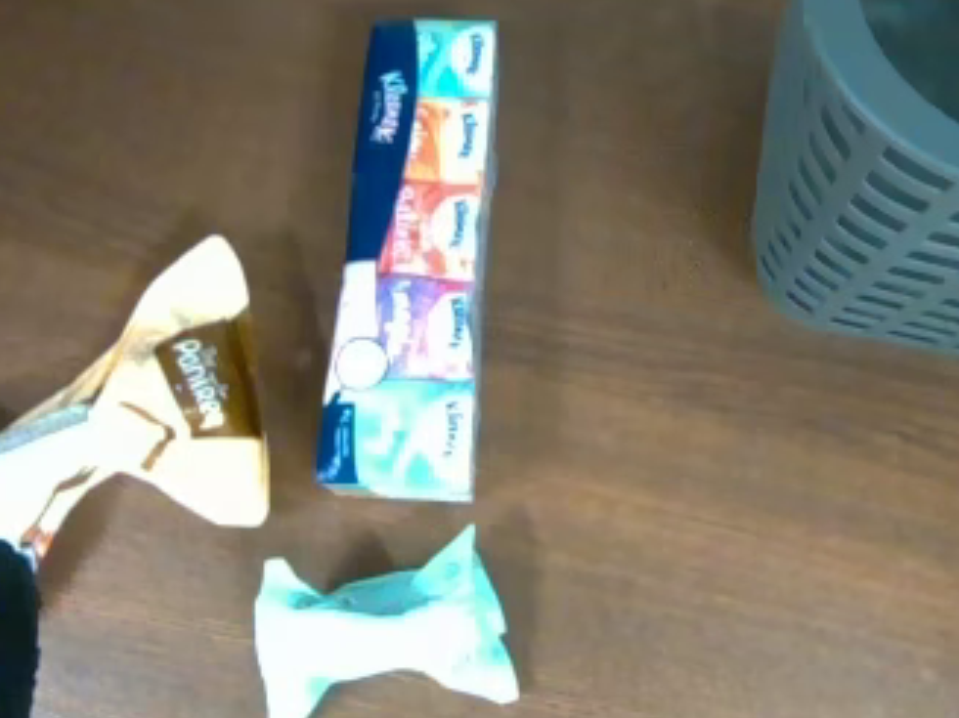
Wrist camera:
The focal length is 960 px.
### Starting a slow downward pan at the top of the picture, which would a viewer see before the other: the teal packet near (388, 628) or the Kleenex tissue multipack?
the Kleenex tissue multipack

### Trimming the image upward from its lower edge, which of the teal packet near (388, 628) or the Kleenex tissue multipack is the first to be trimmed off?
the teal packet

